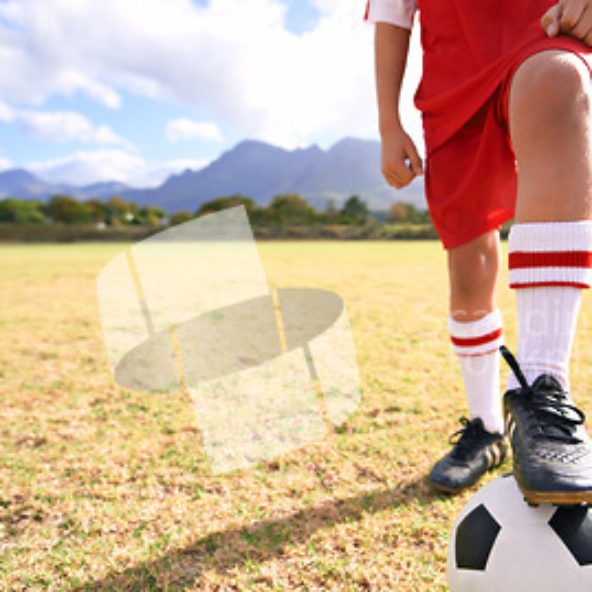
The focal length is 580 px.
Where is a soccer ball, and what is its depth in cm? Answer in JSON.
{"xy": [555, 588], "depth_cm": 53.1}
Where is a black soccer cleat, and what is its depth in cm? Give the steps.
Pixel: (551, 443)
Endpoints: (505, 348), (579, 502)
Apparent span = sqrt((579 - 505)**2 + (502 - 348)**2) = 171 px
Physical span ~ 16.1 cm
Distance = focal length * physical span / apparent span = 580 * 16.1 / 171 = 54.6 cm
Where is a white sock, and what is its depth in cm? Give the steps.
Pixel: (549, 293)
Endpoints: (540, 375), (555, 223)
Apparent span = sqrt((555 - 540)**2 + (375 - 223)**2) = 153 px
Physical span ~ 15.9 cm
Distance = focal length * physical span / apparent span = 580 * 15.9 / 153 = 60.3 cm
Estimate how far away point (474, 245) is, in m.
0.86
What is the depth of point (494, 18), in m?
0.72
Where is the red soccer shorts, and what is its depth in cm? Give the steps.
Pixel: (478, 168)
Endpoints: (441, 243), (540, 49)
Apparent span = sqrt((540 - 441)**2 + (243 - 49)**2) = 218 px
Physical span ~ 30.3 cm
Distance = focal length * physical span / apparent span = 580 * 30.3 / 218 = 80.6 cm
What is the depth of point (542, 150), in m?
0.59
